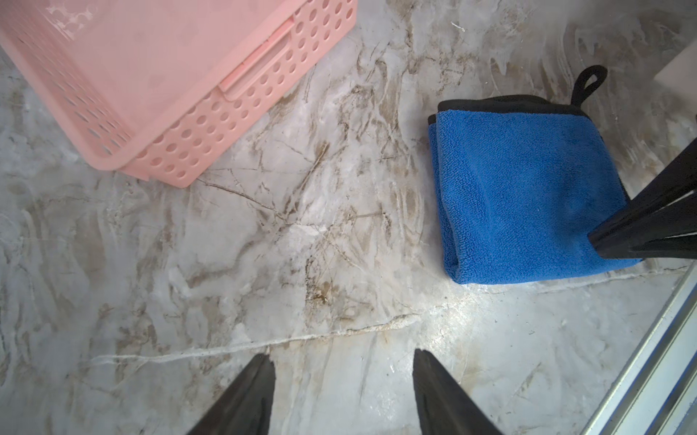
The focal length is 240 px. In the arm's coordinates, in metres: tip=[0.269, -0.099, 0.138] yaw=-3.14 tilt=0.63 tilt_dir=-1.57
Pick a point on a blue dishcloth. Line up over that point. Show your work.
Blue dishcloth: pixel (528, 188)
Spot straight below the gripper: (344, 308)
Gap right in the image ~ 0.166 m
Gap up in the image ~ 0.100 m
Image right, in the arm's axes = (cos(yaw), sin(yaw)) = (cos(-3.14), sin(-3.14)) = (-1.000, -0.002)
Image up, in the arm's axes = (-sin(yaw), cos(yaw)) = (0.002, -1.000)
Move = gap right * image right + gap up * image up = 0.166 * (-1.000, -0.002) + 0.100 * (0.002, -1.000) = (-0.166, -0.100) m
Target = tip + move = (0.269, -0.099) + (-0.166, -0.100) = (0.103, -0.199) m
Distance to move = sqrt((-0.166)**2 + (-0.100)**2) = 0.194 m
Lined up before moving (within 0.02 m)? 0.194 >= 0.02, so no
